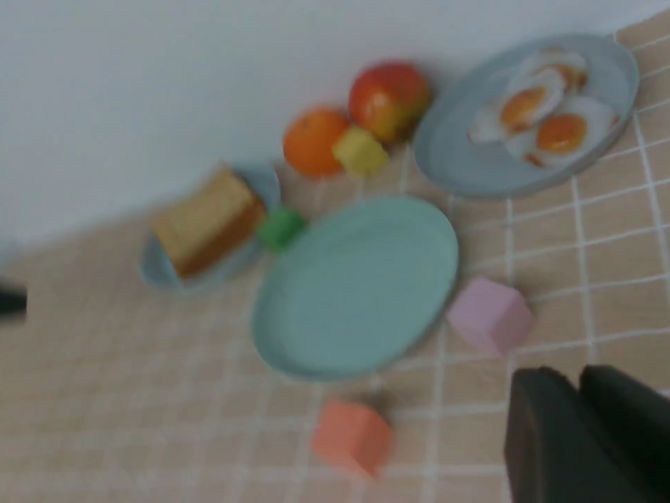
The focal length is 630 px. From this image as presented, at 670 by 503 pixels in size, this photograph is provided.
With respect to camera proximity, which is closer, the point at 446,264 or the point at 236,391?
the point at 446,264

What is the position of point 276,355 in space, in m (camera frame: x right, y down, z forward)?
(-0.048, 0.085, 0.516)

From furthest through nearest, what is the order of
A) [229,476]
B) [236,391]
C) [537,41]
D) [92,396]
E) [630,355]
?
[92,396], [537,41], [236,391], [229,476], [630,355]

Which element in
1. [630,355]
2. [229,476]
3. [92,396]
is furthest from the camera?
[92,396]

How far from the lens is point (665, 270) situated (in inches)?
15.64

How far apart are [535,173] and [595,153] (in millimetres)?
46

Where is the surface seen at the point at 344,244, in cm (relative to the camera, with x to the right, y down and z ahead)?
(0.8, -0.7, 57.3)

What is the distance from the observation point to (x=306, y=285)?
1.850 feet

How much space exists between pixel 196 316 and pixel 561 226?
13.83 inches

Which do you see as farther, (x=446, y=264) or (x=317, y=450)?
(x=446, y=264)

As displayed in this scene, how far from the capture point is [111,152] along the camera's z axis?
781 mm

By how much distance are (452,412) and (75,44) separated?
1.760 ft

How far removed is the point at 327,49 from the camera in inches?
24.60

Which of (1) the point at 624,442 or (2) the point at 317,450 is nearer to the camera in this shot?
(1) the point at 624,442

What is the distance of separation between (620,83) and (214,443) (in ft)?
1.398

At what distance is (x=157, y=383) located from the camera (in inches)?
23.03

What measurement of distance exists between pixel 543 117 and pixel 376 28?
18.3cm

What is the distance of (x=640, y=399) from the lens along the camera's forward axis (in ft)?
0.317

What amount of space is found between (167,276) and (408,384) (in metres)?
0.353

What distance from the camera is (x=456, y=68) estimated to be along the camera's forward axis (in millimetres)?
622

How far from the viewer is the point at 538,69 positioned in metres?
0.568

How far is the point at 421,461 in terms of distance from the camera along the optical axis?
39.9cm

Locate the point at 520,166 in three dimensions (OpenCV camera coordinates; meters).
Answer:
(0.149, -0.068, 0.517)
